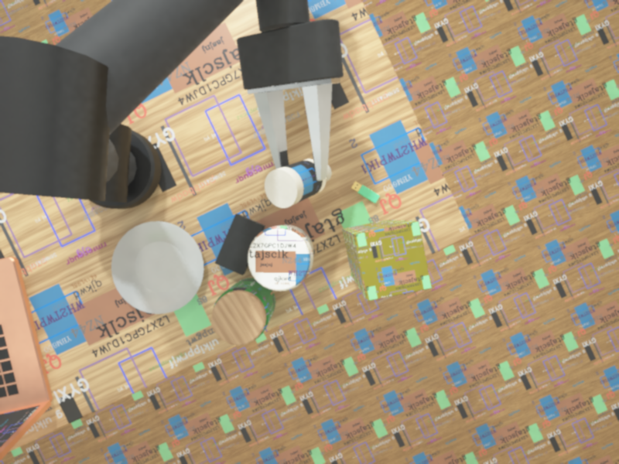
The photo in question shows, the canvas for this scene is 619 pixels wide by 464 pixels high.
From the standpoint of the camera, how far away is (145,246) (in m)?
0.681

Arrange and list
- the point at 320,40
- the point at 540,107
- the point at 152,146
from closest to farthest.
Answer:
1. the point at 320,40
2. the point at 152,146
3. the point at 540,107

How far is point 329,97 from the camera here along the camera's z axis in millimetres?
550

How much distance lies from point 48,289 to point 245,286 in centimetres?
33.7

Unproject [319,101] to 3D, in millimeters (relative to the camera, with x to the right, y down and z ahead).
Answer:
(13, -157, 532)

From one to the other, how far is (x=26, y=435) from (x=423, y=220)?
70.9 centimetres

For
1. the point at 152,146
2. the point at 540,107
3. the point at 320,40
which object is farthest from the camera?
the point at 540,107

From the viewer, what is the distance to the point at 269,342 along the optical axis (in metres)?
1.612

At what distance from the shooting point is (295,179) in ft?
1.772

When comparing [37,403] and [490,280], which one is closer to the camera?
[37,403]

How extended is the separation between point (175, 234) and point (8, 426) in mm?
359

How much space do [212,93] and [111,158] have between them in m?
0.235

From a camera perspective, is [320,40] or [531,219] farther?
[531,219]

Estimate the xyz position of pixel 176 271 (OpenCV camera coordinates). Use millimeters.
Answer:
(-206, 62, 681)

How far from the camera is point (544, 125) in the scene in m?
1.568

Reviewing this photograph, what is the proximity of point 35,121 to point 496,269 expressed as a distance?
1565 mm

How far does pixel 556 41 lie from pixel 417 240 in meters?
1.501

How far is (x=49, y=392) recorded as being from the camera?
0.688 m

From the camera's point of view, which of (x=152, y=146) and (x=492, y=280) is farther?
(x=492, y=280)

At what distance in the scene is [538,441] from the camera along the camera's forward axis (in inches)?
63.14

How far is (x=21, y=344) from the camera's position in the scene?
68.1cm

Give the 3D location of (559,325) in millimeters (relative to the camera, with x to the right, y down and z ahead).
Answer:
(898, 336, 1589)

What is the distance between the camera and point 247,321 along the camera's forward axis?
1.856 ft
